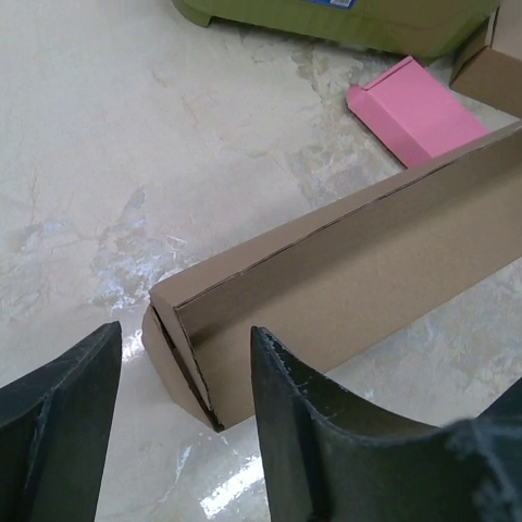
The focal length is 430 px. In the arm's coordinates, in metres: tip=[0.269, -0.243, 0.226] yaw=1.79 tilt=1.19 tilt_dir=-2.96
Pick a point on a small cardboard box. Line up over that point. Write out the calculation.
Small cardboard box: at (343, 276)
Going straight down, the gripper lands at: (170, 382)
Gap right in the picture: about 0.073 m
Gap up in the picture: about 0.032 m
Picture right, in the arm's axes = (cos(yaw), sin(yaw)) = (cos(1.79), sin(1.79)) = (-0.217, 0.976)
Picture up, in the arm's axes = (-sin(yaw), cos(yaw)) = (-0.976, -0.217)
Move = gap right * picture right + gap up * picture up = 0.073 * (-0.217, 0.976) + 0.032 * (-0.976, -0.217) = (-0.047, 0.064) m
Target = tip + move = (0.269, -0.243) + (-0.047, 0.064) = (0.222, -0.179) m
Distance to move = sqrt((-0.047)^2 + 0.064^2) = 0.079 m
Lined up to begin with (within 0.02 m)? 0.079 >= 0.02, so no
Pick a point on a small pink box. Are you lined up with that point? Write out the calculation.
Small pink box: at (408, 109)
Going straight down, the gripper lands at: (170, 382)
Gap right in the picture: about 0.235 m
Gap up in the picture: about 0.268 m
Picture right, in the arm's axes = (cos(yaw), sin(yaw)) = (cos(1.79), sin(1.79)) = (-0.217, 0.976)
Picture up, in the arm's axes = (-sin(yaw), cos(yaw)) = (-0.976, -0.217)
Move = gap right * picture right + gap up * picture up = 0.235 * (-0.217, 0.976) + 0.268 * (-0.976, -0.217) = (-0.313, 0.171) m
Target = tip + move = (0.269, -0.243) + (-0.313, 0.171) = (-0.044, -0.072) m
Distance to move = sqrt((-0.313)^2 + 0.171^2) = 0.357 m
Lined up (within 0.02 m)? 0.357 >= 0.02, so no
